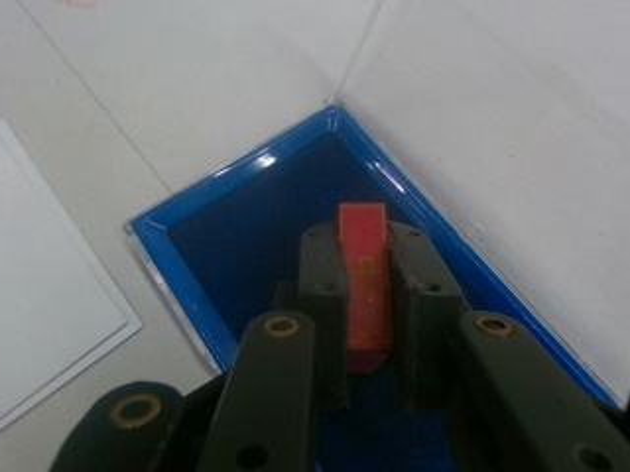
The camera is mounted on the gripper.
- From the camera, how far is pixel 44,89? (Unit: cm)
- ~17.5 cm
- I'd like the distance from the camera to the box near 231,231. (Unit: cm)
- ~13.5 cm
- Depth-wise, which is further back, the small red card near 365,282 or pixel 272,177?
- pixel 272,177
